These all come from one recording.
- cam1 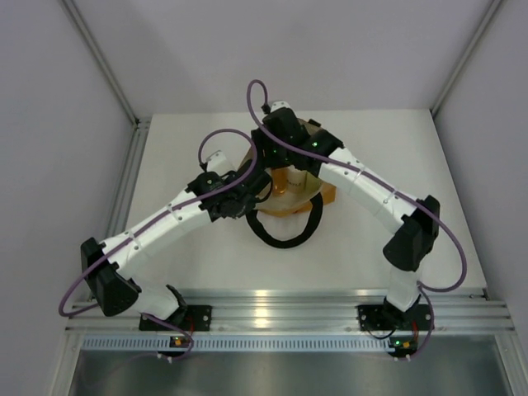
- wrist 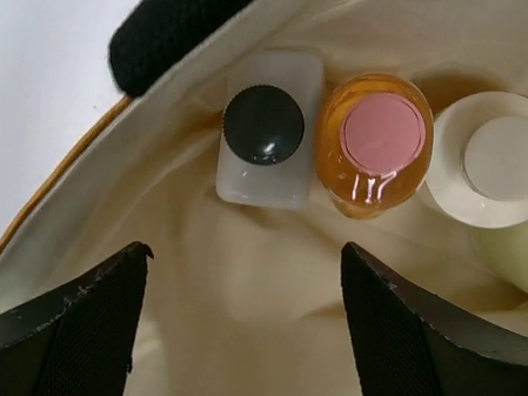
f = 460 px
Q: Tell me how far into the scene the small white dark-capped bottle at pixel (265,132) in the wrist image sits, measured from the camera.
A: 20.4 centimeters
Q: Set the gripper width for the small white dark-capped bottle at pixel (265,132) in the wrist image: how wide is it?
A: 4.2 centimeters
